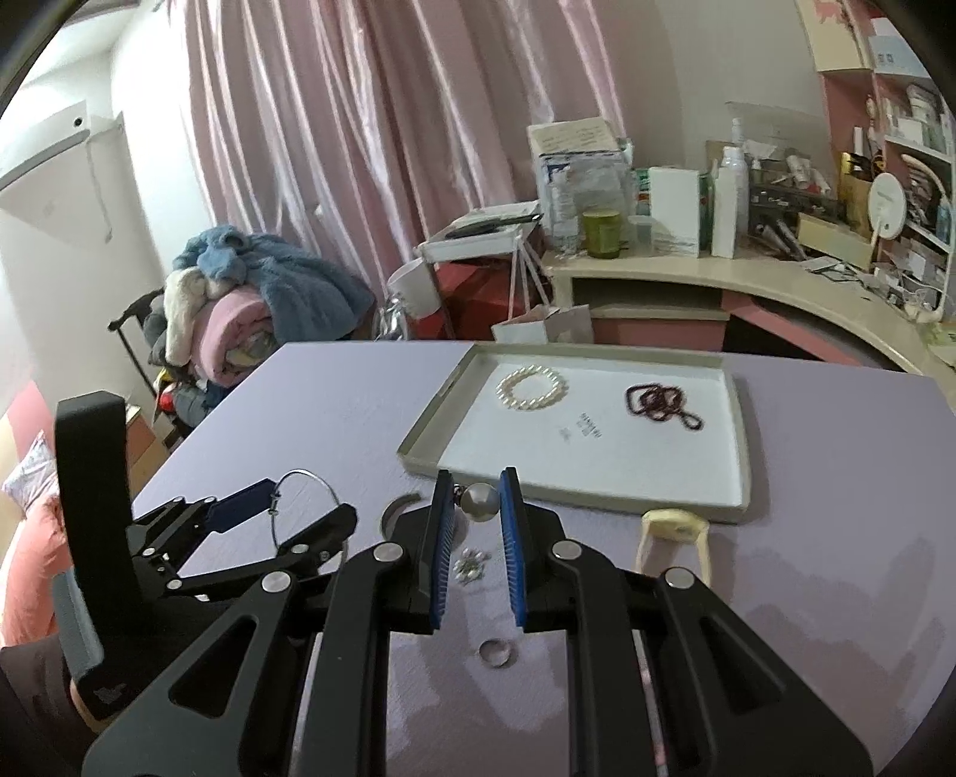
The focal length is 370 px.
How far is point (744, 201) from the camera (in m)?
0.650
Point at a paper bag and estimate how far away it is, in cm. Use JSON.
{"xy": [542, 324], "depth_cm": 67.7}
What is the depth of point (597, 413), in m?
0.347
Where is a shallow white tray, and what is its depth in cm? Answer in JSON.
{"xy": [582, 452], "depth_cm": 31.5}
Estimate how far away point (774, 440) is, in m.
0.261
